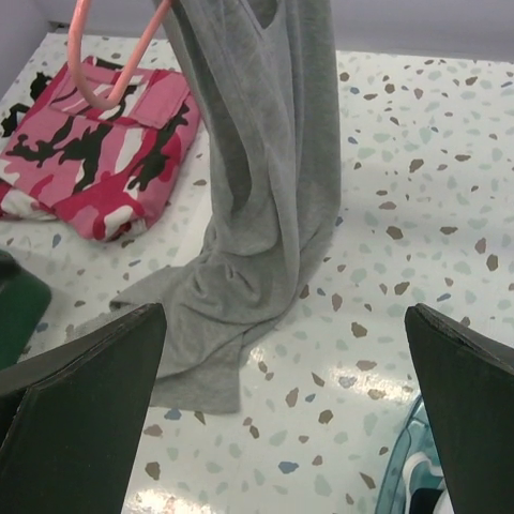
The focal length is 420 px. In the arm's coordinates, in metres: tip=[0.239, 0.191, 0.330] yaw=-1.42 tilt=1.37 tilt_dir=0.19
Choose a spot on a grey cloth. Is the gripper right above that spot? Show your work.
Grey cloth: pixel (255, 58)
Where the gripper would land: (341, 427)
Error right in the image ≈ -0.026 m
Error up in the image ≈ 0.191 m
Image right, in the arm's axes = (cos(yaw), sin(yaw)) = (cos(-1.42), sin(-1.42)) = (0.150, -0.989)
Image up, in the arm's axes = (-sin(yaw), cos(yaw)) = (0.989, 0.150)
Move = error right · image right + error up · image up = -0.026 · (0.150, -0.989) + 0.191 · (0.989, 0.150) = (0.185, 0.054) m
Target = tip + move = (0.239, 0.191) + (0.185, 0.054) = (0.424, 0.245) m
Distance to move = √(0.185² + 0.054²) = 0.193 m
Lined up (within 0.02 m)? 0.193 ≥ 0.02, so no
